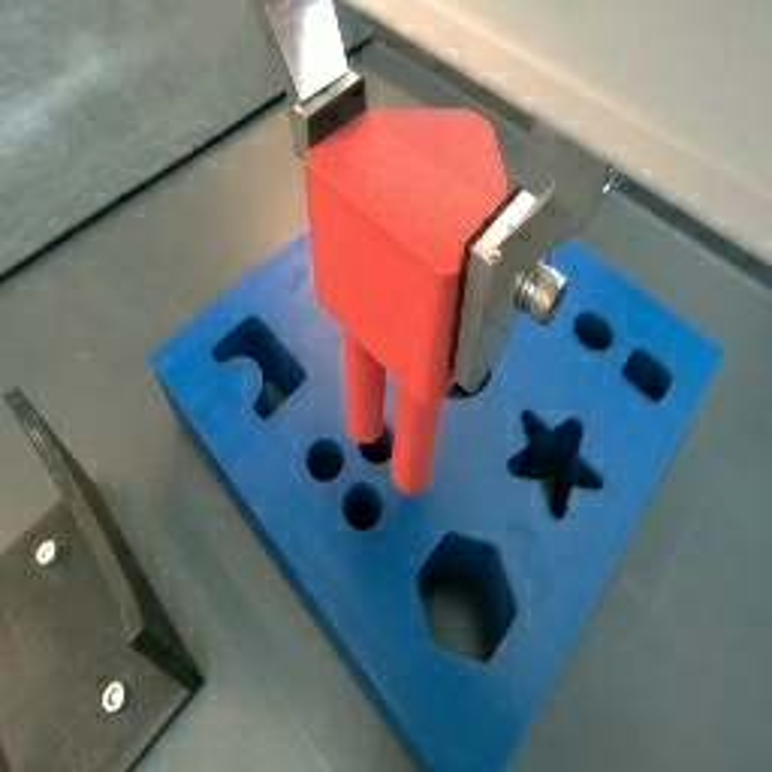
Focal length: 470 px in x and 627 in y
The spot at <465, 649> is 0.0 in above the tabletop.
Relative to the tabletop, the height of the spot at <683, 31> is 8.9 in.
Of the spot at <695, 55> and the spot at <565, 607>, the spot at <695, 55> is higher.
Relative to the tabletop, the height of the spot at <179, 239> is 0.0 in.
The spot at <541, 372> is 2.0 in above the tabletop.
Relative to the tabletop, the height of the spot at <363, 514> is 1.3 in.
